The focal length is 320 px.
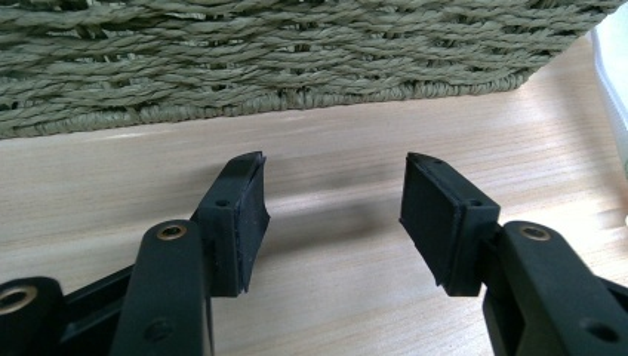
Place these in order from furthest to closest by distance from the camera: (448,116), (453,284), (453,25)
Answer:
(448,116) > (453,25) > (453,284)

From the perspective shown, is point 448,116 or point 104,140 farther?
point 448,116

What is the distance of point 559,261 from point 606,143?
12.8cm

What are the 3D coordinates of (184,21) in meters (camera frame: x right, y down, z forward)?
(-0.034, -0.042, 0.085)

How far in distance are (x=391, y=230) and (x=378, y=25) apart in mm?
70

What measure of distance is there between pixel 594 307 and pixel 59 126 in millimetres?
154

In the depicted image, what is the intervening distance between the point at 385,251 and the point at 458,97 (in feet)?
0.27

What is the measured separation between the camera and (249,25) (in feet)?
0.29

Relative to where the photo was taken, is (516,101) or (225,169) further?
(516,101)

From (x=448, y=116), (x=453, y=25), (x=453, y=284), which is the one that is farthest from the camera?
(x=448, y=116)

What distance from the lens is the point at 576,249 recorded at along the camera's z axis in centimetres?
12.7

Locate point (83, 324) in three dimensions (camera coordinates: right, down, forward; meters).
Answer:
(-0.043, 0.027, 0.060)

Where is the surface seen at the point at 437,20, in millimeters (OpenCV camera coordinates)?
(39, -50, 102)

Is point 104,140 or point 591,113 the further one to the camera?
point 591,113

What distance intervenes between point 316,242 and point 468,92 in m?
0.10

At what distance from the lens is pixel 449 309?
11.1cm

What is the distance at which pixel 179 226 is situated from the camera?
73 mm

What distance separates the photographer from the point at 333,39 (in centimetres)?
10.0

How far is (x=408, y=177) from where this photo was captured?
0.327ft

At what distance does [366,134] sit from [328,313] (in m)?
0.07

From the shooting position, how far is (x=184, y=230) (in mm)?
72

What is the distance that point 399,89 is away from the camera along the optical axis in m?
0.13

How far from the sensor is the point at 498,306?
0.228 feet
